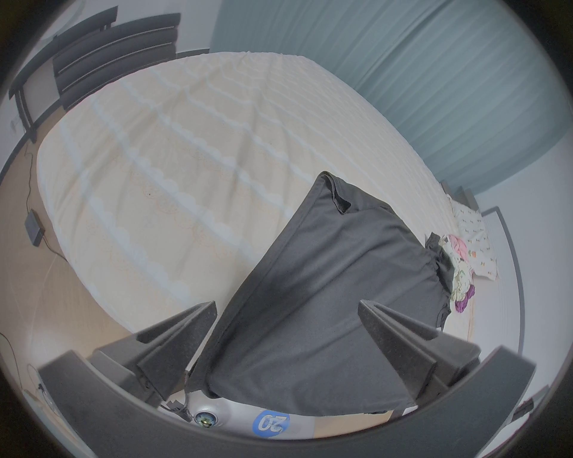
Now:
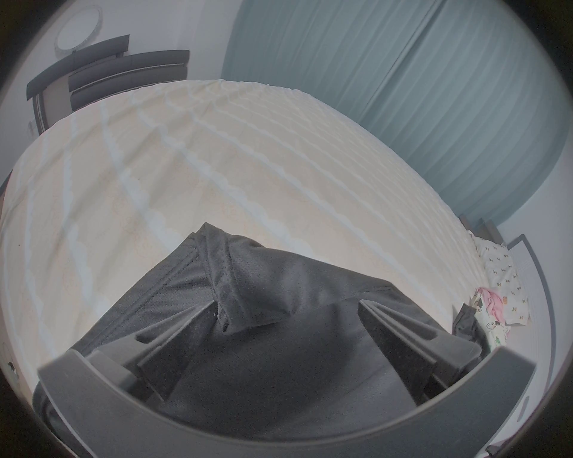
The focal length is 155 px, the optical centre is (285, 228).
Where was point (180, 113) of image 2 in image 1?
[250, 90]
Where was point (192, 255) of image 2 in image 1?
[322, 184]
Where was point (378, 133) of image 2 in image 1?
[374, 100]
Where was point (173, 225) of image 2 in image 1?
[306, 171]
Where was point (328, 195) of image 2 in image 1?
[356, 159]
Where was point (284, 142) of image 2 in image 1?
[325, 121]
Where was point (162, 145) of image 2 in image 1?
[264, 120]
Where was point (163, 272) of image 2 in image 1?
[314, 191]
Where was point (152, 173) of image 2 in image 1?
[275, 140]
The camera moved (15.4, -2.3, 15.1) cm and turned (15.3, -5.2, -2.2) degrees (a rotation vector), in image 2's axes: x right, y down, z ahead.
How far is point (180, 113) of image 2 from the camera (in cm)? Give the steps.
In image 1: (250, 90)
Lens distortion: too large to triangulate
Depth ~ 20.9 cm
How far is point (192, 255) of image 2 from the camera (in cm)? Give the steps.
In image 1: (322, 184)
Lens distortion: too large to triangulate
Depth ~ 10.3 cm
